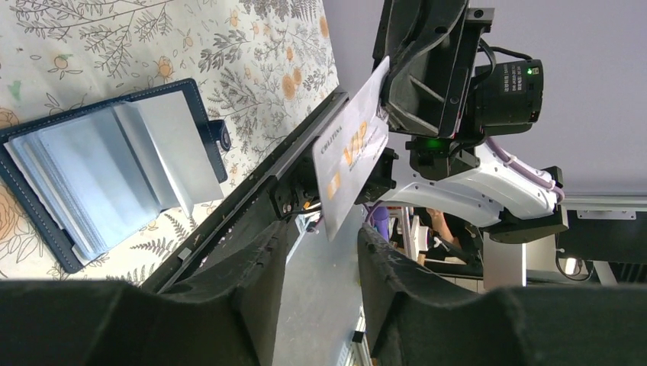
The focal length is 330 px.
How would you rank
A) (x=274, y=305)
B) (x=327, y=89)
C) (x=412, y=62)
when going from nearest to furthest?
(x=274, y=305), (x=412, y=62), (x=327, y=89)

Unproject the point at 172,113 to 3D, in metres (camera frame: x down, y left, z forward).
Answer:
(-0.058, 0.123, 0.262)

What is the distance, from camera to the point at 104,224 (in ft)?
0.785

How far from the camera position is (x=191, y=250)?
34.0 cm

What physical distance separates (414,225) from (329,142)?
1.444m

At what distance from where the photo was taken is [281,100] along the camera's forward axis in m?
0.507

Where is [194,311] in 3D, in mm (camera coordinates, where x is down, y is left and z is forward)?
(17, 18, 46)

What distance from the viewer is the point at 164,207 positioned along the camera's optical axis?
289 millimetres

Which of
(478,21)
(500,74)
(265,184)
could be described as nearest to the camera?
(478,21)

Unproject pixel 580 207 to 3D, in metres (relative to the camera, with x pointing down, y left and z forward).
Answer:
(0.047, -0.584, 0.742)

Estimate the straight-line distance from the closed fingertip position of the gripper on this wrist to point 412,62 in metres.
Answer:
0.111

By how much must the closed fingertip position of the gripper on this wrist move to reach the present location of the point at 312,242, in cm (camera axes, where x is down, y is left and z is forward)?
(8.3, 2.1, 44.7)

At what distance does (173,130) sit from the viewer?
271 mm

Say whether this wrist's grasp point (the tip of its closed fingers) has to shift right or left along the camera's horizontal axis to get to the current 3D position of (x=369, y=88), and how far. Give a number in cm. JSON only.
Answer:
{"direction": "right", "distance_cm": 2.3}

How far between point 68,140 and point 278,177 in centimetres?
28.6

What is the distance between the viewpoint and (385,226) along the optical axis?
0.975 meters

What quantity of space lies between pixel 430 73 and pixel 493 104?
9.6cm

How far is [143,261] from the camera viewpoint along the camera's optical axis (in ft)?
0.937

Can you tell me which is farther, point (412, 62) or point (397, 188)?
point (397, 188)

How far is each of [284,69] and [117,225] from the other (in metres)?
0.355

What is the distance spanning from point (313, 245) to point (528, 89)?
0.423m

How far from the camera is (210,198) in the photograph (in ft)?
1.046

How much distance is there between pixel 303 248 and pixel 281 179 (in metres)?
0.140

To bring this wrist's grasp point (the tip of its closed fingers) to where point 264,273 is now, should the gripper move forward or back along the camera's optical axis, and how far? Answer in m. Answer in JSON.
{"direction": "back", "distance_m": 0.056}

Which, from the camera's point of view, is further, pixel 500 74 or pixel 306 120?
pixel 306 120

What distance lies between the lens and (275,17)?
1.609 ft

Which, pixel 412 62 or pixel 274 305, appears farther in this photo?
pixel 412 62
